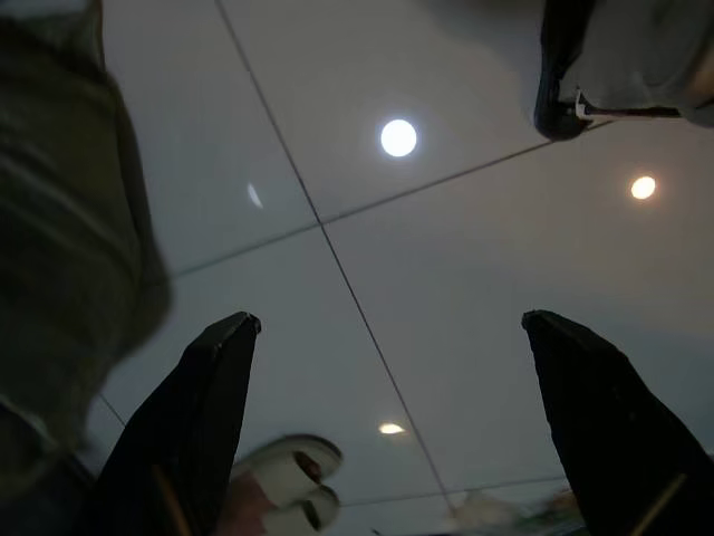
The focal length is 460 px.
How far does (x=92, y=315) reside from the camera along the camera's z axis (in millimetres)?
579

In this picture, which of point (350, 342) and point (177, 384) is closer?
point (177, 384)

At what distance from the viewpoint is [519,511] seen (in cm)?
83.5

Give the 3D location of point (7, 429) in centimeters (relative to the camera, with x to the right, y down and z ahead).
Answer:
(-38.1, 17.7, 48.3)

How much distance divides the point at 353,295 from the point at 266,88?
1.045ft

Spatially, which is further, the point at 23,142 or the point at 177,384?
the point at 23,142

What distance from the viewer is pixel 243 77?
59.5 cm

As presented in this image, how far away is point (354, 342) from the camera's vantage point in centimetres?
74.0

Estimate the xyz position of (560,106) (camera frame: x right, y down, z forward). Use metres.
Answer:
(0.221, -0.176, 0.508)

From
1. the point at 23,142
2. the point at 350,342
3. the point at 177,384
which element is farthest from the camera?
the point at 350,342

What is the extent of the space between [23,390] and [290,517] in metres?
0.553

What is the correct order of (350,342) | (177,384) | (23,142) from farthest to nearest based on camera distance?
1. (350,342)
2. (23,142)
3. (177,384)

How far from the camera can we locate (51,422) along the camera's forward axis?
52.0 cm

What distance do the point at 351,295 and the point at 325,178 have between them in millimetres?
185

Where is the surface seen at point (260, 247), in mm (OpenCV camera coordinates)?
(-155, -26, 691)

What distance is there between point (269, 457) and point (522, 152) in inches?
26.62

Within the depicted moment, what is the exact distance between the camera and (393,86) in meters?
0.576

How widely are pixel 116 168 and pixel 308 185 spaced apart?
0.255 meters

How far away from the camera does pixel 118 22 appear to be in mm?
585

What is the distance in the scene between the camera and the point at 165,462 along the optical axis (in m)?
0.066

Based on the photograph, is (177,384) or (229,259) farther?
(229,259)

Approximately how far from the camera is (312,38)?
22.29 inches

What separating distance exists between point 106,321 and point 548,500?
798 millimetres
